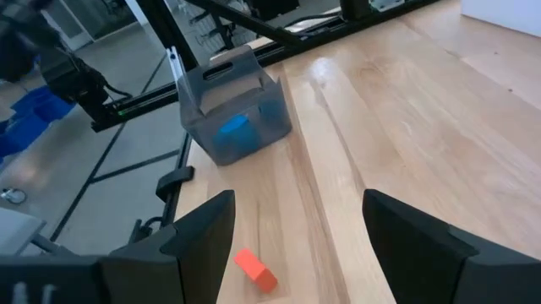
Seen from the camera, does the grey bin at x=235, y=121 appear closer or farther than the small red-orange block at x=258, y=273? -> farther
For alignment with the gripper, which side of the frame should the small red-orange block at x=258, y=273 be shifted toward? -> right
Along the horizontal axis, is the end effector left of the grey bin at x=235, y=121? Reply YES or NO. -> NO
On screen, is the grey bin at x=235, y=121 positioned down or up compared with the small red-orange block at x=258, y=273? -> up
